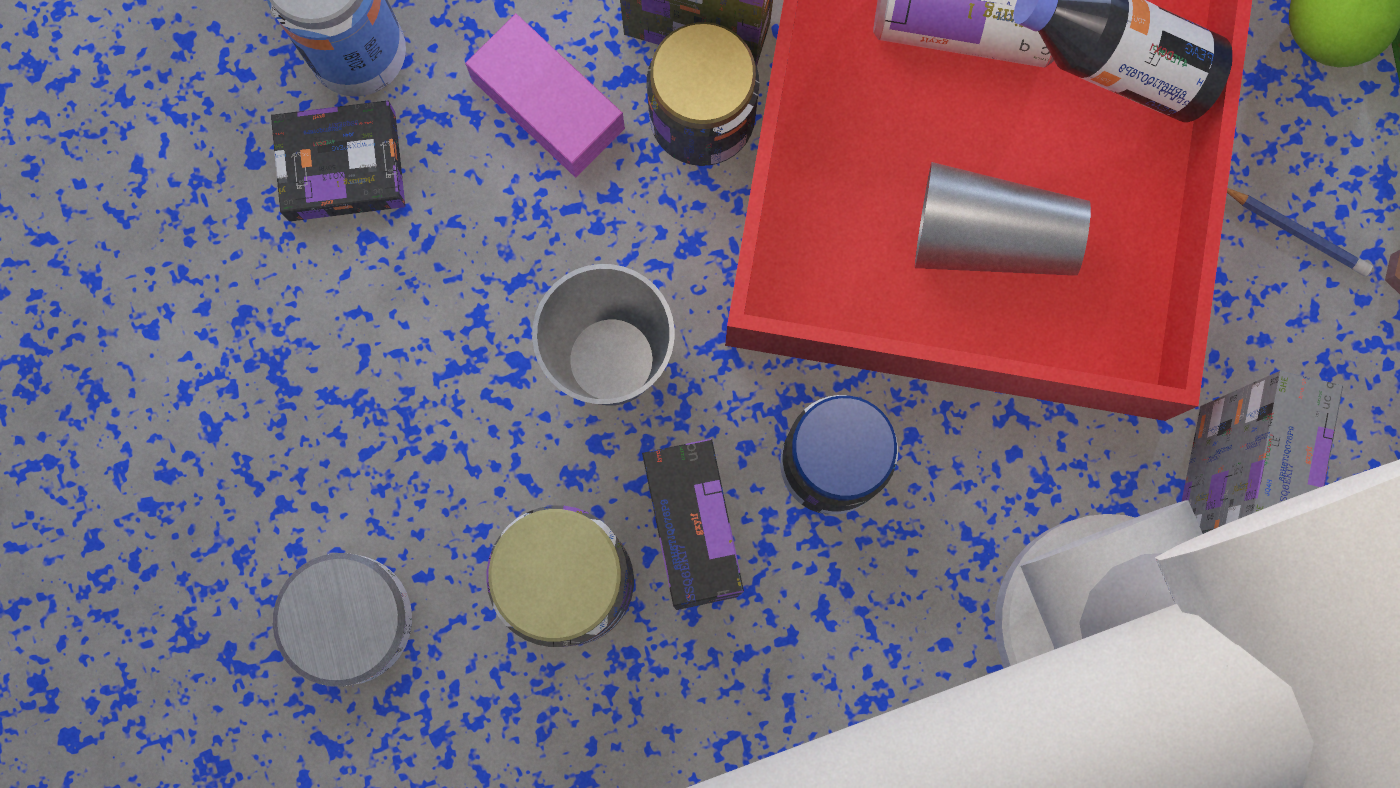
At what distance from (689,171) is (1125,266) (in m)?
0.303

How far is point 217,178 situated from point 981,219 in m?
0.517

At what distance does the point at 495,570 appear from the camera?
0.981m

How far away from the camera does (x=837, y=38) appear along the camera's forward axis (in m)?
1.165

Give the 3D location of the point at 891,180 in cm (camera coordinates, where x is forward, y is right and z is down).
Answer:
(115.1, 13.1, -14.6)

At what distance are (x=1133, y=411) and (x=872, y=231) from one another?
0.693 ft

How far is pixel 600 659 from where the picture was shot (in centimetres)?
110.9

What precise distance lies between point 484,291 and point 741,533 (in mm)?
239

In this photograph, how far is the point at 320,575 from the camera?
108.1cm

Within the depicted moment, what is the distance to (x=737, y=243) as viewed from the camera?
1.148 m

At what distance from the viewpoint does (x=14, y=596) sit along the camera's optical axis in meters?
1.113

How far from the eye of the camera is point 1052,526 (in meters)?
1.122

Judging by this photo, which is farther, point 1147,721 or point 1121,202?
point 1121,202

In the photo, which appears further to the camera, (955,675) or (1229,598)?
(955,675)

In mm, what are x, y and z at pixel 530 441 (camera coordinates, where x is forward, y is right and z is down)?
(1129, -114, 32)

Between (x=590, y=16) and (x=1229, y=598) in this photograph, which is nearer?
(x=1229, y=598)

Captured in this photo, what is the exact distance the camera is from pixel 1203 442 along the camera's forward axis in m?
1.104
